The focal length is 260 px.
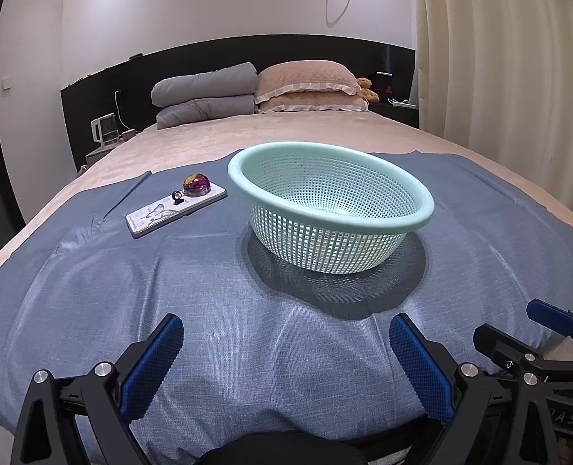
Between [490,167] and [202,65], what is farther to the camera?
[202,65]

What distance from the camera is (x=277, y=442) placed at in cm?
13.0

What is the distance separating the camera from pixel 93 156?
1306mm

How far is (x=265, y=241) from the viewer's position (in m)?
0.245

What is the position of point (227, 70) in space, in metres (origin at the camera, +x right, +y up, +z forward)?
(-0.343, 0.963, 1.281)

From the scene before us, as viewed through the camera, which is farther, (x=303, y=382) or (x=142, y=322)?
(x=142, y=322)

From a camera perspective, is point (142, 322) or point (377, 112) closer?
point (142, 322)

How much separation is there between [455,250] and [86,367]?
417mm

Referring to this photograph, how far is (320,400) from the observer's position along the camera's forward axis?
0.159 metres

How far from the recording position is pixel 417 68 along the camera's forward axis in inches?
57.41

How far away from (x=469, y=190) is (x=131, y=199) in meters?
0.652

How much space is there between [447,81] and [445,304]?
5.670ft

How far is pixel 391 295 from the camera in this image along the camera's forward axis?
0.725 ft

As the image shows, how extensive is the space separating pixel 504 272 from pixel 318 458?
0.962ft

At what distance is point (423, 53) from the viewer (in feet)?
4.287

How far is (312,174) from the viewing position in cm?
34.6

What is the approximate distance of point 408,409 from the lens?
146 mm

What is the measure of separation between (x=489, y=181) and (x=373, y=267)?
442 millimetres

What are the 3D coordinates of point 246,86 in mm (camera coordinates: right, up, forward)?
(-227, 848, 1310)

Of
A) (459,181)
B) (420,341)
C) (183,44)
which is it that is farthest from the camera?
(183,44)

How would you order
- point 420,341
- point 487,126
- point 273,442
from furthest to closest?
point 487,126 > point 273,442 > point 420,341

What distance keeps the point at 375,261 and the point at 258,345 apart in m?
0.127

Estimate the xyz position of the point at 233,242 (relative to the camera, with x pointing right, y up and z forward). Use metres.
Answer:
(-0.061, -0.011, 0.291)
